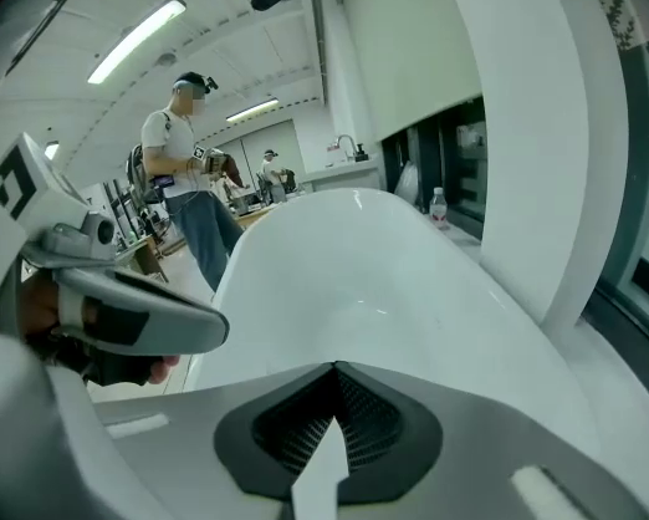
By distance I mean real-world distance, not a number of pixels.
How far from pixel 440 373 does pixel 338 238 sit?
732mm

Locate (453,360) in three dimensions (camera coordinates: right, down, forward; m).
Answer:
(0.338, 0.263, 0.392)

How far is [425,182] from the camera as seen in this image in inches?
39.58

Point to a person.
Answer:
(183, 169)

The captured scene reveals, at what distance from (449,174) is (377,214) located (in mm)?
590

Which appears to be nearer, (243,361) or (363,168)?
(243,361)

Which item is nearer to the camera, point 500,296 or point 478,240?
point 500,296

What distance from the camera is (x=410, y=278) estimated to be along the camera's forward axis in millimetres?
646

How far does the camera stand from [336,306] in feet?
3.081

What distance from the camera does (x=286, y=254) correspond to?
88.8cm

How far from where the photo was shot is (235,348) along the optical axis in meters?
0.417

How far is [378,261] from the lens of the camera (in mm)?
867

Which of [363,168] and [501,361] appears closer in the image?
[501,361]

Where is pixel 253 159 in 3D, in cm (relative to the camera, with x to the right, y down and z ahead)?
(-211.5, -293.7, 509.2)

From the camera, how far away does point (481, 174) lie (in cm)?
70.0

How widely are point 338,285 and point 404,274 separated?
374mm

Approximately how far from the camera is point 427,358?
515mm

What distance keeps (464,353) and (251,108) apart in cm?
486.0
